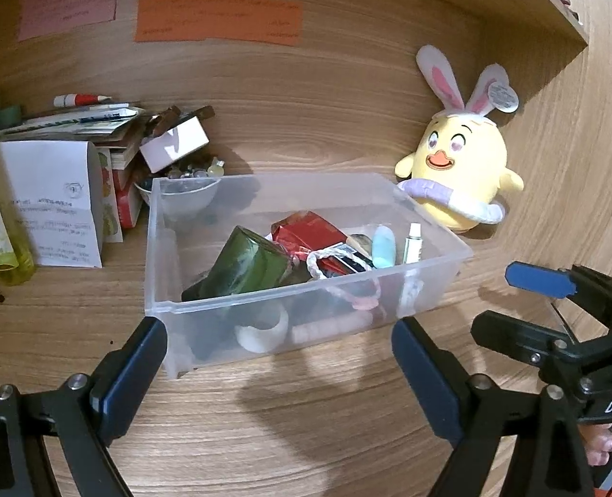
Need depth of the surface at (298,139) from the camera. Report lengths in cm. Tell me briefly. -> Roughly 39.4 cm from the viewpoint.
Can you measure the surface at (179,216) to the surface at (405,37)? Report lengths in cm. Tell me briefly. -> Best guess: 39.7 cm.
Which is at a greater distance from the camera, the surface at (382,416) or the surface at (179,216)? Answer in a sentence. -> That's the surface at (179,216).
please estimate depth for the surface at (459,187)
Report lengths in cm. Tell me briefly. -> 34.1 cm, roughly.
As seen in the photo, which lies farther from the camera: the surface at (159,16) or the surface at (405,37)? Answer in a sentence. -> The surface at (405,37) is deeper.
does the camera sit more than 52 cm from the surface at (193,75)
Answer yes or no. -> No
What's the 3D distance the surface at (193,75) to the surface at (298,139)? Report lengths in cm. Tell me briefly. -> Looks like 16.9 cm.
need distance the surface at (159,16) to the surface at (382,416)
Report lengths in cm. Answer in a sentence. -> It's about 45.6 cm.
